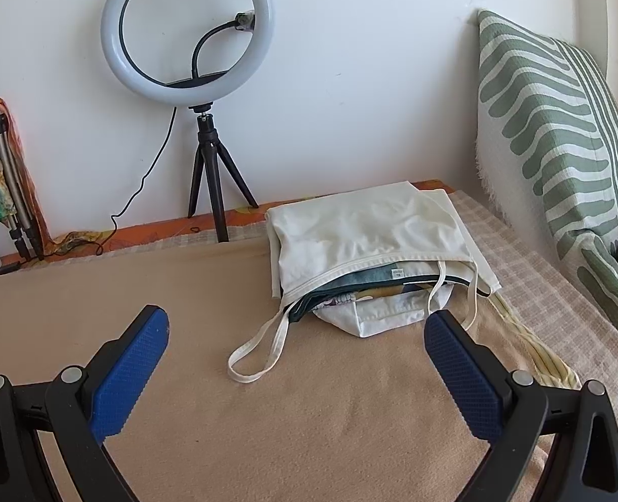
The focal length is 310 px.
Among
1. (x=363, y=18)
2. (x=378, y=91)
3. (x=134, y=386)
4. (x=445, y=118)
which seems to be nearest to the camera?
(x=134, y=386)

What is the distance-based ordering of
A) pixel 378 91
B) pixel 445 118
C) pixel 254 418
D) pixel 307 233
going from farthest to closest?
pixel 445 118
pixel 378 91
pixel 307 233
pixel 254 418

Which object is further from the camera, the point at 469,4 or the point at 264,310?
the point at 469,4

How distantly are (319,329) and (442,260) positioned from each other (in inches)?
6.33

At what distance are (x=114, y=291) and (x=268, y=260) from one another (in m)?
0.23

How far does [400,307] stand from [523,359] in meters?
0.16

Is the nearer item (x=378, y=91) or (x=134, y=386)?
(x=134, y=386)

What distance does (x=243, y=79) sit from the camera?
379 mm

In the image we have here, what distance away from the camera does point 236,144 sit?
513mm

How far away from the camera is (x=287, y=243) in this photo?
1.107ft

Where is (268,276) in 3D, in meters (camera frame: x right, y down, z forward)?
(-0.053, 0.033, 0.404)

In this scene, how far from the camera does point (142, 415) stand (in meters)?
0.24

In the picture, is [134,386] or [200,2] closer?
[134,386]

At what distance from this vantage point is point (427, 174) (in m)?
0.65

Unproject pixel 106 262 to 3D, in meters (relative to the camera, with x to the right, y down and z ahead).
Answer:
(-0.332, 0.027, 0.436)

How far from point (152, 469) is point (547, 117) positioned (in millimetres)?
749

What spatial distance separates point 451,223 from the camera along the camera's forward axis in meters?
0.36

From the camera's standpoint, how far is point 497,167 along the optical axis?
0.53 meters

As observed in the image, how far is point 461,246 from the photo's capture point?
0.35 m

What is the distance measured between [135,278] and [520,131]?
2.367 feet

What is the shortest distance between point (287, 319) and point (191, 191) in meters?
0.33

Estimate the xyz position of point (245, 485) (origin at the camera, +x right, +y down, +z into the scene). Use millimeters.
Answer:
(-48, 193, 197)

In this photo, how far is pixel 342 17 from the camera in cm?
42.2
